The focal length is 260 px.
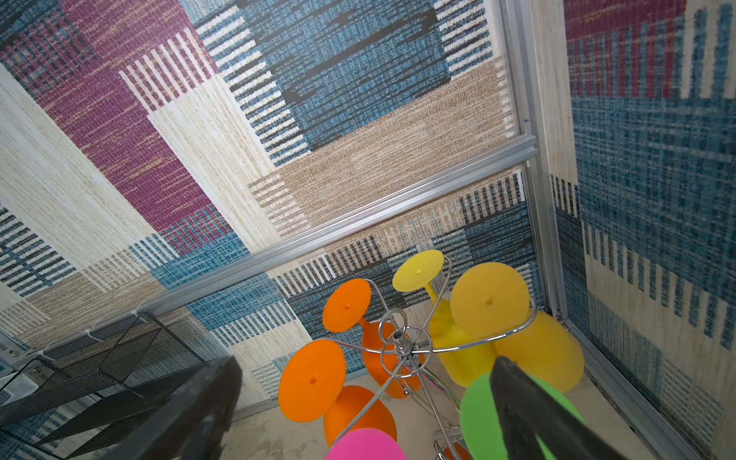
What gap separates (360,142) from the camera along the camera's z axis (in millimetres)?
452

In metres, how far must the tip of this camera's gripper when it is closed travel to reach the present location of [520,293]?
0.197

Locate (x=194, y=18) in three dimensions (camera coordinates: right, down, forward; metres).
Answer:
(-0.237, -0.271, 0.360)

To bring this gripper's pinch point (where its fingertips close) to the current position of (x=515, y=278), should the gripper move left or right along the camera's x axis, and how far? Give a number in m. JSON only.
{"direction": "right", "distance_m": 0.142}

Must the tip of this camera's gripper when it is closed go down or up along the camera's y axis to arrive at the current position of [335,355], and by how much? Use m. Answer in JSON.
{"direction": "down", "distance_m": 0.076}

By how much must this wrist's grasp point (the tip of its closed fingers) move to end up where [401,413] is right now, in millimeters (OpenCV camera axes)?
(78, 311, 445)

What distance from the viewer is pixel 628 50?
0.830 ft

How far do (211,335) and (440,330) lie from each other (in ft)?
1.865

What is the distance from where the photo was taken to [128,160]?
0.439 metres

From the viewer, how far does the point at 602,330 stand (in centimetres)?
48.7

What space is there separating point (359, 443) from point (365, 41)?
0.455 metres

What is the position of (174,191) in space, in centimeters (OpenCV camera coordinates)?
(-34.4, -6.1, 46.9)

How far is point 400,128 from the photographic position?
447mm

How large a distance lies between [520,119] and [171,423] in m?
0.515

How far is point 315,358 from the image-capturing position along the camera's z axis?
0.921 feet

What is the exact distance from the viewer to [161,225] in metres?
0.498

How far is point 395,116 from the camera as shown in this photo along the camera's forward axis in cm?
43.8

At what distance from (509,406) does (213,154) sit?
0.502m

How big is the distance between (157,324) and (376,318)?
1.556 feet

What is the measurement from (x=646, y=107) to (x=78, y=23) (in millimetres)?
697

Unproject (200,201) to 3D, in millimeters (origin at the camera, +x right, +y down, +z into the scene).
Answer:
(-304, -45, 481)

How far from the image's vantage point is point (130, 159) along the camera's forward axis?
0.438 m

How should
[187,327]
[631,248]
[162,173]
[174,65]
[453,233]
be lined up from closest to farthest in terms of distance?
[631,248] → [174,65] → [162,173] → [453,233] → [187,327]

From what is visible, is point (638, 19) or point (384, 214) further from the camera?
point (384, 214)

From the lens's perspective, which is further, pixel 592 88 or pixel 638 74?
pixel 592 88

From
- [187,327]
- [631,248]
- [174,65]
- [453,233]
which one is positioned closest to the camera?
[631,248]

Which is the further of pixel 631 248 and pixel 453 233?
pixel 453 233
